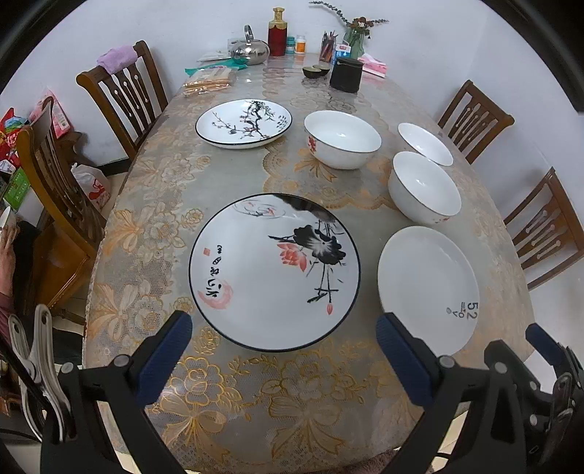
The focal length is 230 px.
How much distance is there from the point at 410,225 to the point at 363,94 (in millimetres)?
508

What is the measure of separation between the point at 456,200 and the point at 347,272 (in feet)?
0.726

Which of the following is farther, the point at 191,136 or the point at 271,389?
the point at 191,136

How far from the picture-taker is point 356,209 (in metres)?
0.307

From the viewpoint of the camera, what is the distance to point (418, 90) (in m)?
0.916

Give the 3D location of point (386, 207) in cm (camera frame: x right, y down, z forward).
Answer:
(16.0, -6.5, 31.5)

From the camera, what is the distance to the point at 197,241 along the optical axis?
0.231 meters

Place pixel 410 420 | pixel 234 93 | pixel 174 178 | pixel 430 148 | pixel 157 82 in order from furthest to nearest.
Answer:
1. pixel 157 82
2. pixel 234 93
3. pixel 430 148
4. pixel 174 178
5. pixel 410 420

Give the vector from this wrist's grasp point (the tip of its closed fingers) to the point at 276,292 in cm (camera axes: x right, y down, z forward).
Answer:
(-0.7, 1.2, 10.6)

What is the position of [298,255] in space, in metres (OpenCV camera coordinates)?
(0.017, 0.007, 0.257)

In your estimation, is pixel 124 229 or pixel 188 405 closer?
pixel 188 405

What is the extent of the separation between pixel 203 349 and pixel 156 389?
6.25 inches

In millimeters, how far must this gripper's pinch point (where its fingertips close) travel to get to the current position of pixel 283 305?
103

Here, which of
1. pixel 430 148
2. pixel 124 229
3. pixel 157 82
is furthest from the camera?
pixel 157 82

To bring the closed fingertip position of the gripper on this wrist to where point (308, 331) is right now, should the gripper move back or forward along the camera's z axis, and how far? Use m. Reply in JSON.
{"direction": "forward", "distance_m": 0.076}

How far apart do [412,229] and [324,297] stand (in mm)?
153

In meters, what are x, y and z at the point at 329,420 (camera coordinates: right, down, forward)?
(0.049, 0.180, 0.180)

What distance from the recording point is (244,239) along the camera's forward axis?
0.262 m

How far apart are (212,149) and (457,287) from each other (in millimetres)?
454

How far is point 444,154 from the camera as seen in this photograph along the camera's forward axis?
33.0 cm

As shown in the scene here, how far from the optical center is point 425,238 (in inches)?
10.44

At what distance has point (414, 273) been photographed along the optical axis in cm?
25.5

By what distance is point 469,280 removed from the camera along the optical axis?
23.7cm

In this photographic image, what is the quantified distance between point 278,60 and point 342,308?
948 millimetres

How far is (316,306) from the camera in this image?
0.752ft

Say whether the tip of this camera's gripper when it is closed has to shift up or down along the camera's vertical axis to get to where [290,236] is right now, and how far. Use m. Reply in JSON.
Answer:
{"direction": "up", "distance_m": 0.050}

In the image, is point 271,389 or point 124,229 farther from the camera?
point 124,229
